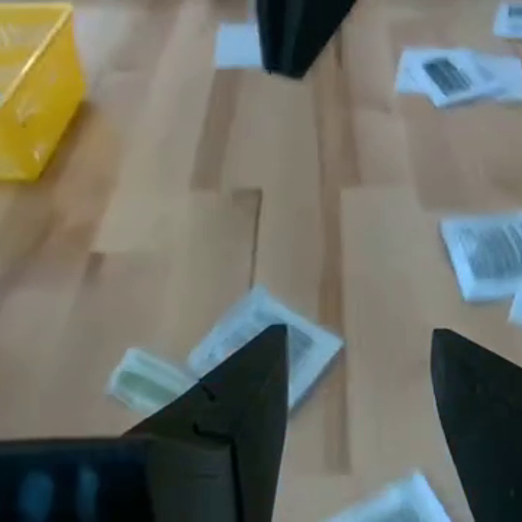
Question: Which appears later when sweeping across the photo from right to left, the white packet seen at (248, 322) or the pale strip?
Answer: The pale strip

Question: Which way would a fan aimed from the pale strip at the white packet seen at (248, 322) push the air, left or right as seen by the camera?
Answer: Right

